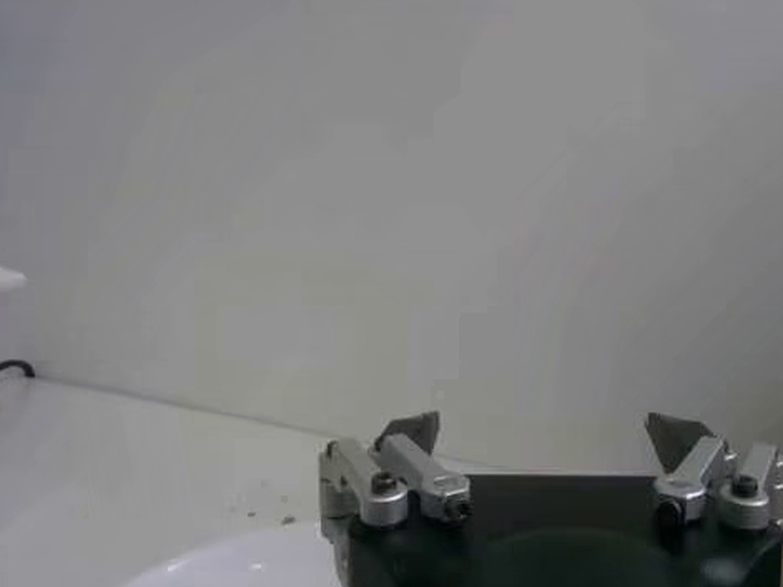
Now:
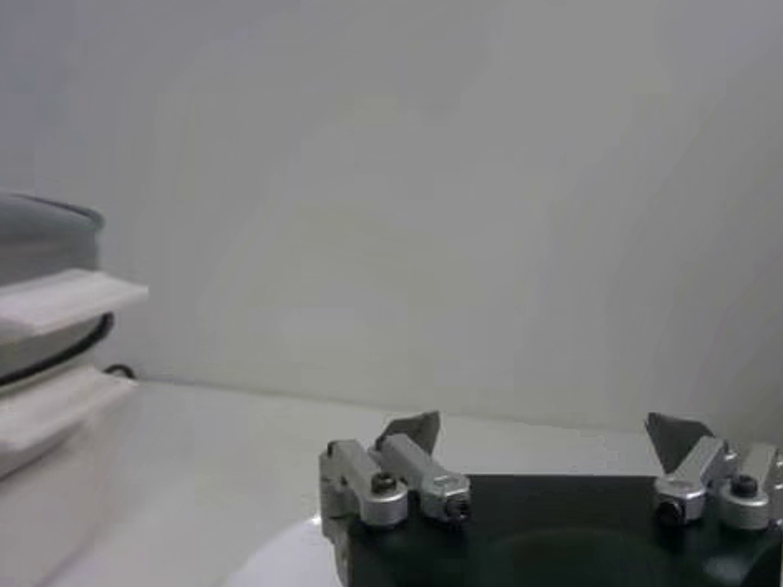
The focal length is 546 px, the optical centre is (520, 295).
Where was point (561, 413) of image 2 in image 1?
[497, 453]
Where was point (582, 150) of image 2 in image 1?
[543, 180]
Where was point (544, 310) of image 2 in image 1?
[489, 342]
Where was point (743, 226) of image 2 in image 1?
[701, 276]
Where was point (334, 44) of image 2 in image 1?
[296, 42]
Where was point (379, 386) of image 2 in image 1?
[305, 407]
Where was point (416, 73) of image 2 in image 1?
[379, 83]
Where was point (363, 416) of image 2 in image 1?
[282, 438]
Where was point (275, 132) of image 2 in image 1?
[222, 126]
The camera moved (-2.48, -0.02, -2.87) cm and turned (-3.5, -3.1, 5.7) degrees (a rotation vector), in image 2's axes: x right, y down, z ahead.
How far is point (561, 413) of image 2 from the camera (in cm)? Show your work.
Same point in image 1: (497, 453)
Lens distortion: small
Corrected for the turn = (497, 453) rotated by (3.5, 3.1, -5.7) degrees = (541, 417)
Parallax in x = 541 - 561 = -20 px
Pixels from centre = 541 - 520 = 21 px
Depth = (focal length * move right - pixels from centre * move ahead) / parallax = (546 * (-2.48) - 21 * (-2.87)) / (-20) = (-1354.08 - (-60.27)) / (-20) = -1293.81 / (-20) = 64.7 cm
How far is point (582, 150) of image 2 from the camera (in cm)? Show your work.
Same point in image 1: (543, 180)
Lens distortion: small
Corrected for the turn = (543, 180) rotated by (3.5, 3.1, -5.7) degrees = (560, 141)
Parallax in x = 560 - 582 = -22 px
Pixels from centre = 560 - 520 = 40 px
Depth = (focal length * move right - pixels from centre * move ahead) / parallax = (546 * (-2.48) - 40 * (-2.87)) / (-22) = (-1354.08 - (-114.8)) / (-22) = -1239.28 / (-22) = 56.3 cm
